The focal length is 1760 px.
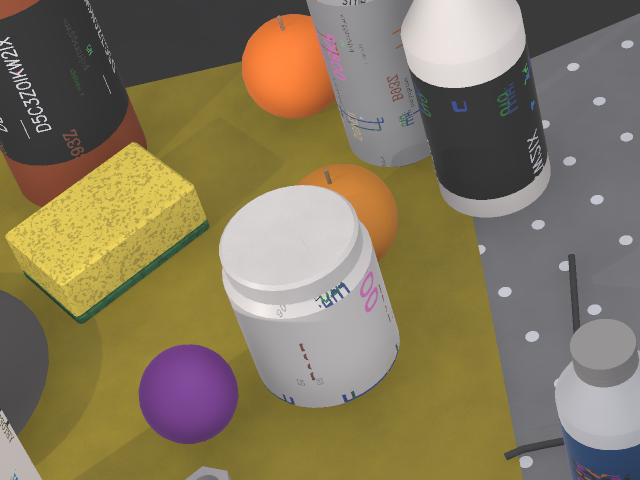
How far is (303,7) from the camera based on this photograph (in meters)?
2.359

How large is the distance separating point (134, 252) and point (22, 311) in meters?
0.074

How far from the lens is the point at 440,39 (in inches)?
37.19

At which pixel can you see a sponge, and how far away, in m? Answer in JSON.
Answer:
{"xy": [108, 231], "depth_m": 1.040}

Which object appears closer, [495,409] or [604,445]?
[604,445]

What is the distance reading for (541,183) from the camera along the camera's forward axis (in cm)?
103.0

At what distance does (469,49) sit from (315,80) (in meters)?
0.167

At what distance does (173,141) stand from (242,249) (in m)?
0.244

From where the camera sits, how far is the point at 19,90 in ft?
3.433

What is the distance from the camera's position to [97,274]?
1034mm

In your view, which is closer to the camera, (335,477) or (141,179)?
(335,477)

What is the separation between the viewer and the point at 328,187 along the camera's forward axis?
991mm

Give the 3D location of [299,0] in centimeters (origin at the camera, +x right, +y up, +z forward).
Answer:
(-2.8, 32.2, 237.1)

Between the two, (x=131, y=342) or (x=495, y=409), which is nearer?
(x=495, y=409)

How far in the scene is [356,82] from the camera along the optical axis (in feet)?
3.358

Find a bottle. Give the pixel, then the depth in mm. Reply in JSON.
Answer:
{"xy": [601, 402], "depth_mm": 807}

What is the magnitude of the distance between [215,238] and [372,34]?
0.546 ft

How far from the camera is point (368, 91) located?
1.026m

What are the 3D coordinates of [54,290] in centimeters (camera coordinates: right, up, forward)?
(-15.7, -3.0, 104.2)
